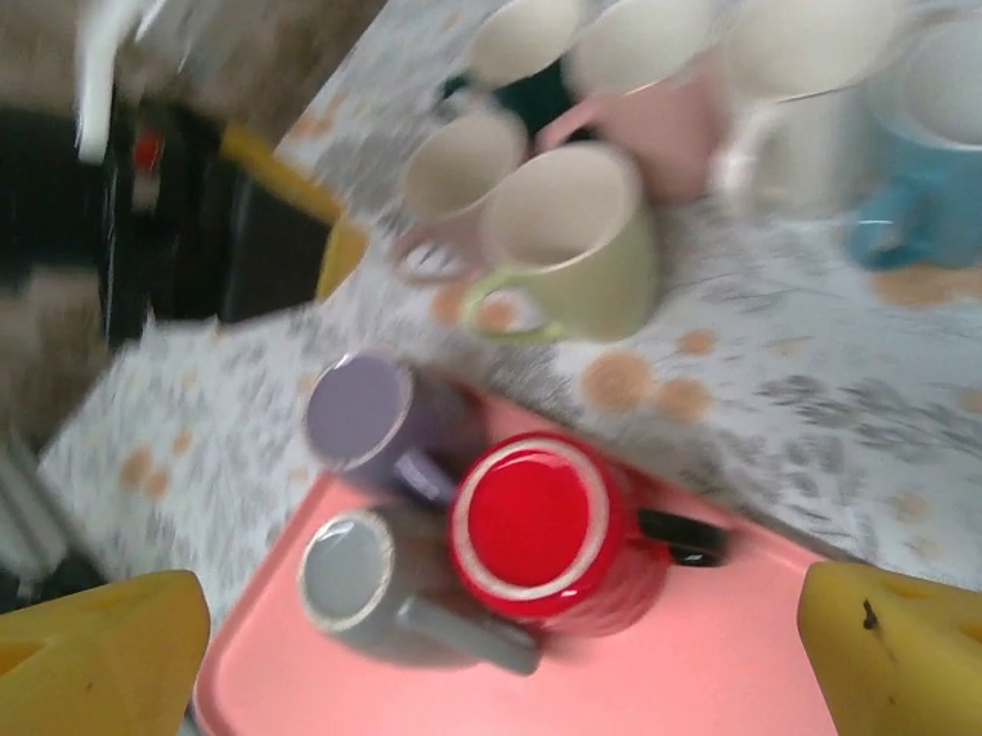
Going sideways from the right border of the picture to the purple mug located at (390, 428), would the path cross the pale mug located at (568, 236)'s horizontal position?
yes
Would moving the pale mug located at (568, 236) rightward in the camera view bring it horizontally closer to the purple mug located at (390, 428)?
no
